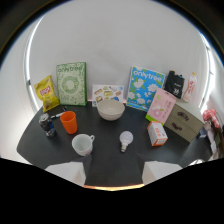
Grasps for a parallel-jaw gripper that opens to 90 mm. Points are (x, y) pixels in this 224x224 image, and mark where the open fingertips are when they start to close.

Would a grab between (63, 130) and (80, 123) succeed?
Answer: No

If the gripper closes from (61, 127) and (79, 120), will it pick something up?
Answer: Yes

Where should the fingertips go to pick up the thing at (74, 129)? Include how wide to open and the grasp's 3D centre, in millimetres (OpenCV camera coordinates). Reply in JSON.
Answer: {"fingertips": [[60, 124], [78, 118]], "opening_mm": 90, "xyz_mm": [-197, 40, 366]}

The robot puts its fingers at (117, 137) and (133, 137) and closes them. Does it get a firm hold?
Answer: Yes

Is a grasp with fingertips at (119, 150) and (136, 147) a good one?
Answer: No

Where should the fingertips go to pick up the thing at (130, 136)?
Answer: [[118, 142], [134, 141]]

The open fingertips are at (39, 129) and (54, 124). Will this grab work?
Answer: No

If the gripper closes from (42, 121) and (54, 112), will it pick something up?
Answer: No

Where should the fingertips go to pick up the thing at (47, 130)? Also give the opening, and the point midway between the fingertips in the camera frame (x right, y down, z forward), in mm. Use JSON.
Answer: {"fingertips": [[39, 127], [52, 118]], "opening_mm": 86, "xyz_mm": [-306, 47, 316]}

